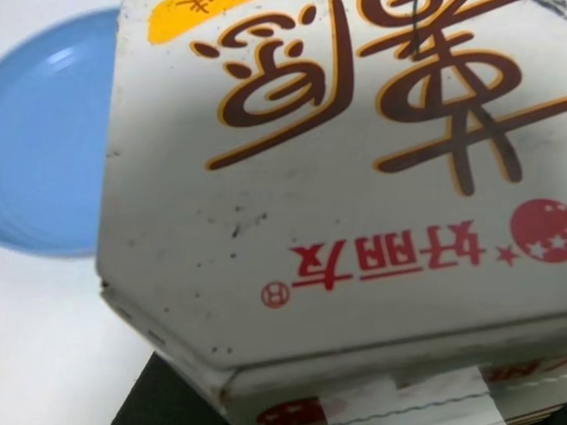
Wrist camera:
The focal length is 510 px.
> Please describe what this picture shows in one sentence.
The picture shows a close view of a white box with brown and red Chinese lettering that appears upside down, with part of a round blue dish on a pale surface to the left.
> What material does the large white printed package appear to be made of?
The package appears to be made of cardboard.
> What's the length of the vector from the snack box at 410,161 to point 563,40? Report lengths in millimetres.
25
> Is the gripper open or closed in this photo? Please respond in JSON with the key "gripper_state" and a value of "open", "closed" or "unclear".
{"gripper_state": "unclear"}
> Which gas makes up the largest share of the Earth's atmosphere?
Nitrogen
